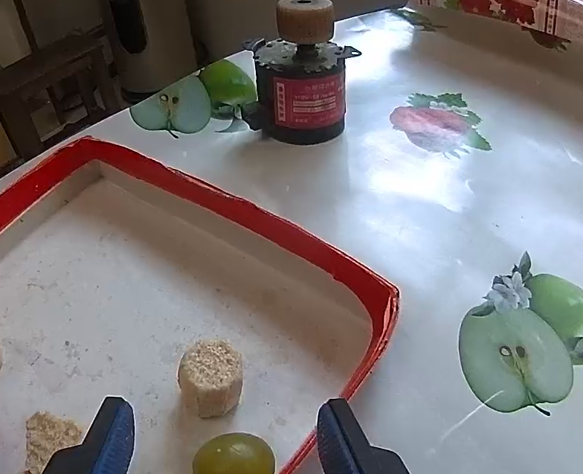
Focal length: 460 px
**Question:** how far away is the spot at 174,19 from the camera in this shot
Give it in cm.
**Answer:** 174.7 cm

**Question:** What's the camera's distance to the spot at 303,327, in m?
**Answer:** 0.194 m

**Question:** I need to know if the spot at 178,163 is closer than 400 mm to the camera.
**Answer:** Yes

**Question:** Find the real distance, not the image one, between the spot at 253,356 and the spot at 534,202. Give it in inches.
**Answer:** 7.7 in

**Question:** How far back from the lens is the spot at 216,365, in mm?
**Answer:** 152 mm

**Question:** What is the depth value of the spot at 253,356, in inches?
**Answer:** 7.2 in

